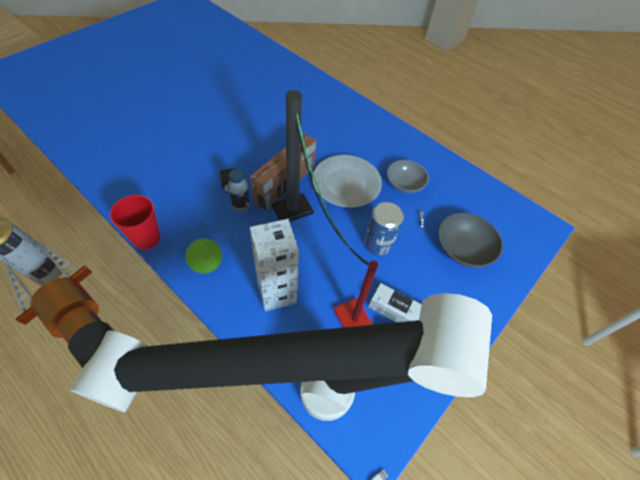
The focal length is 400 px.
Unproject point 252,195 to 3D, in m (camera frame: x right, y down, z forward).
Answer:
(-0.161, -0.106, 0.956)

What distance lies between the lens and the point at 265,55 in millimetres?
1321

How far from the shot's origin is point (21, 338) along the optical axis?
142.5cm

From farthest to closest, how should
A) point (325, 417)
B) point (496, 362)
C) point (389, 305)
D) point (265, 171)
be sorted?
point (496, 362) → point (265, 171) → point (389, 305) → point (325, 417)

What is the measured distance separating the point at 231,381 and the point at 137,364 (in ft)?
0.423

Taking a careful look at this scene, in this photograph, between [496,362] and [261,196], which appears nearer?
[261,196]

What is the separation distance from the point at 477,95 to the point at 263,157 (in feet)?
5.962

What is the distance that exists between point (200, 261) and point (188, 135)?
17.63 inches

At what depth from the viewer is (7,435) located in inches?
49.47

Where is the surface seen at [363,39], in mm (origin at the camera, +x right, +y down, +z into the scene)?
(286, -1319, 2631)

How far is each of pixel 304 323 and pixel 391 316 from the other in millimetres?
179

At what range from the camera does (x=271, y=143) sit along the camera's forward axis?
1.097 metres

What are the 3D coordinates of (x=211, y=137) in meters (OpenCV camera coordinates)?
(-0.297, -0.281, 1.095)

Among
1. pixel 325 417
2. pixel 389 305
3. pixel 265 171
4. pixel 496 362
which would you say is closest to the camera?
pixel 325 417

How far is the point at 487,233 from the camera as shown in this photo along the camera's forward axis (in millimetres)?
942

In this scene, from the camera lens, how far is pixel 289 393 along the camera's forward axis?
0.739m

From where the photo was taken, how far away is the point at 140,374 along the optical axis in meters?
0.493

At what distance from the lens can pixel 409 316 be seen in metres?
0.795

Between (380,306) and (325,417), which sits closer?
(325,417)

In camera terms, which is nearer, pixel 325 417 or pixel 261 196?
pixel 325 417

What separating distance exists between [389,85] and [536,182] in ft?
3.256

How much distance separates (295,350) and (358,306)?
321 millimetres

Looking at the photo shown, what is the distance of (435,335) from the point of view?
396mm
